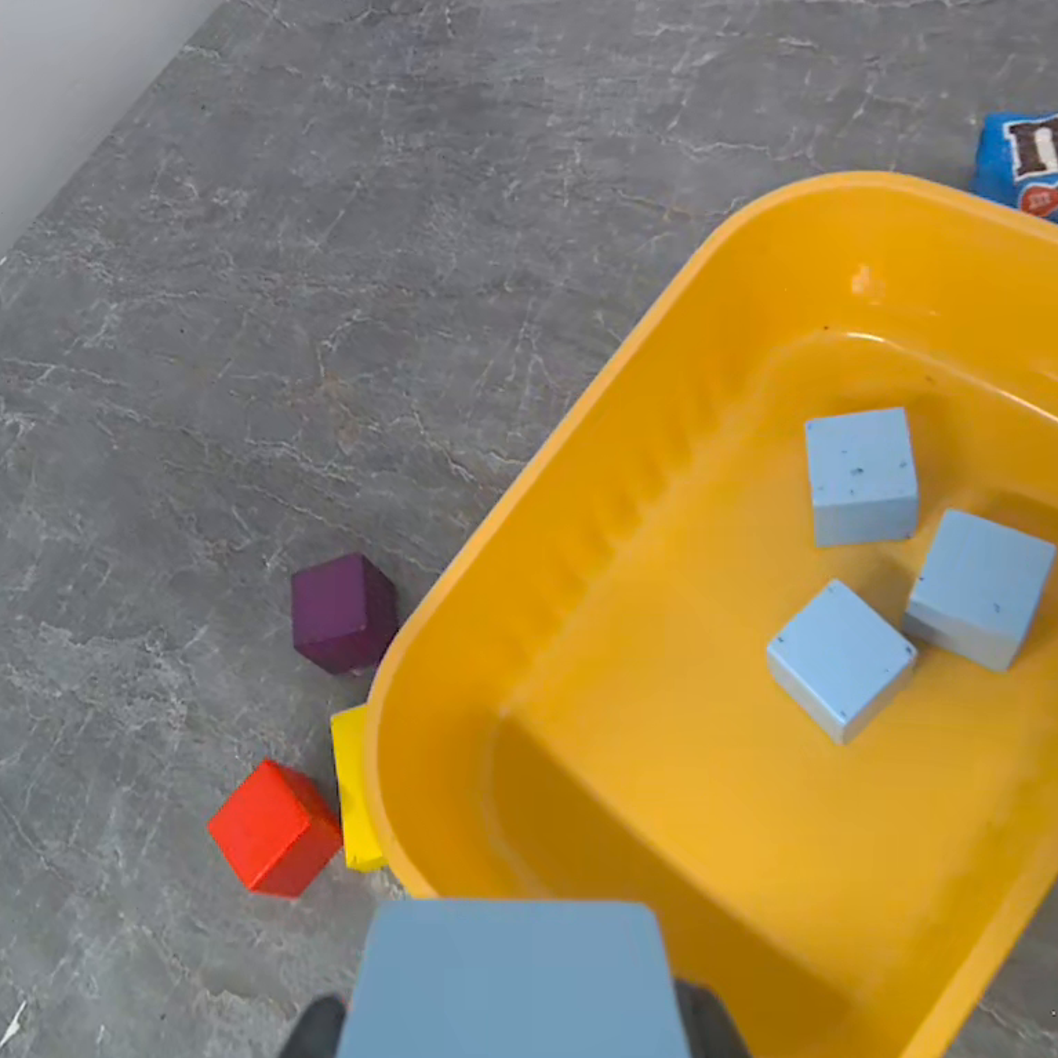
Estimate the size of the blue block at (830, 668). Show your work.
Actual size ≈ 3.2 cm
Edges: (799, 702), (879, 618)
Size in pixels = √((879 - 799)² + (702 - 618)²) = 116 px
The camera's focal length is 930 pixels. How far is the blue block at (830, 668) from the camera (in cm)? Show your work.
Distance from the camera = focal length · actual size / size in pixels = 930 · 3.2 / 116 = 25.7 cm
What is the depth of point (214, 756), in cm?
35.6
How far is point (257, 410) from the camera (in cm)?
42.4
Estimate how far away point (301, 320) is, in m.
0.438
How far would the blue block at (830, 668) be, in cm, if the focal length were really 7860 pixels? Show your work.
Distance from the camera = focal length · actual size / size in pixels = 7860 · 3.2 / 116 = 216.8 cm
